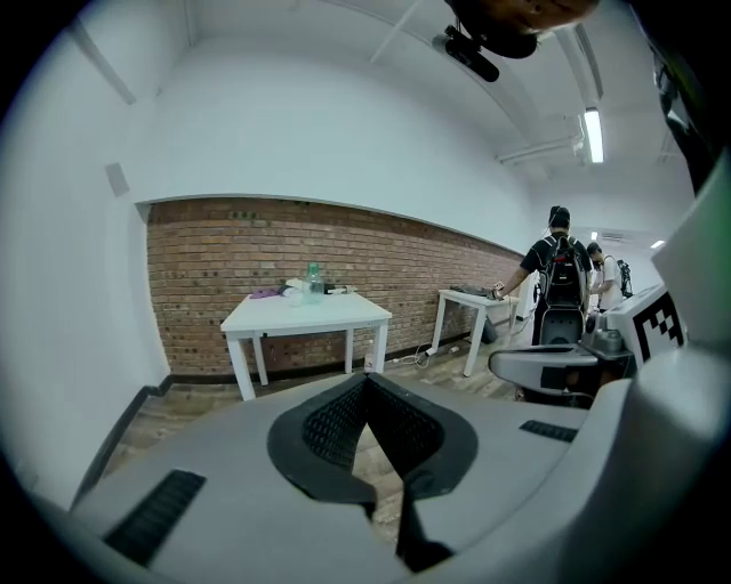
Which is nearer to the camera, would you say: the white square-topped table seen at (306,314) or the red brick wall seen at (207,264)?
white square-topped table
Measure how far the white square-topped table seen at (306,314) and the red brick wall seen at (207,264) are from each other. Measure in millimeters. Number only.
849
What's the range from the camera to the point at (371,191), in millimeters? Number only.
1180
How far does the camera sit from the point at (242,153), in millimeters? Number only.
779
camera to the point at (427,153) distance pls
Measure in millimeters. Number only.
1314
